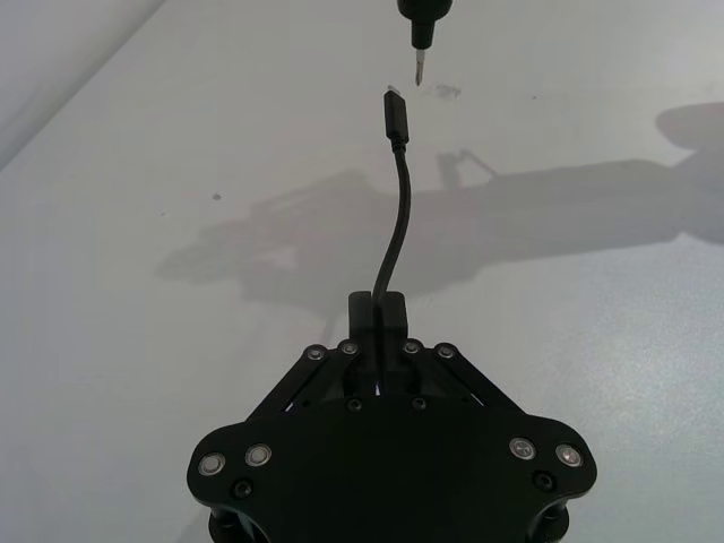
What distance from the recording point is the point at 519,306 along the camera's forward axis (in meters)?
0.242

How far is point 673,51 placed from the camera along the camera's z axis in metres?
0.344

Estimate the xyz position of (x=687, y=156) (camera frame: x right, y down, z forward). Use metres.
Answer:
(0.210, -0.075, 0.283)

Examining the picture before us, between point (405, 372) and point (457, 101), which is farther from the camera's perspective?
point (457, 101)

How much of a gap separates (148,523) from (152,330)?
105 mm

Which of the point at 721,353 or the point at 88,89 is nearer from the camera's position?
the point at 721,353

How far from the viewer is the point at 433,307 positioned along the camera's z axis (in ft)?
0.819

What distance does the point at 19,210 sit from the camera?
1.144 feet

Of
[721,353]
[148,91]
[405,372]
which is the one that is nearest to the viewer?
[405,372]

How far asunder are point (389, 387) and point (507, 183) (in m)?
0.193

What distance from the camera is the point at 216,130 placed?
36.9 centimetres

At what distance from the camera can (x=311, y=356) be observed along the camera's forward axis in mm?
149

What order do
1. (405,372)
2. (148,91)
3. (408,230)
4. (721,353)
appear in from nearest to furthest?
(405,372) < (721,353) < (408,230) < (148,91)

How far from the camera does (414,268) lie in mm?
265

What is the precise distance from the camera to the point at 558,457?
0.101 meters

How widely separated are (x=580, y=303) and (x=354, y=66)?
279 millimetres

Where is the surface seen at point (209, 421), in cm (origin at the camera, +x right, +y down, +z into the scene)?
(-8.0, 7.8, 23.4)

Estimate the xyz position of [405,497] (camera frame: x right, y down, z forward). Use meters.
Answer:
(0.009, 0.046, 0.090)

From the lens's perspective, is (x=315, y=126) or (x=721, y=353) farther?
(x=315, y=126)

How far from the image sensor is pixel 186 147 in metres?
0.363

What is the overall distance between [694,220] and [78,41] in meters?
0.568

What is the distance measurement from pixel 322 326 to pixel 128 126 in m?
0.280

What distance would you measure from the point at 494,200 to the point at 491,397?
180 mm
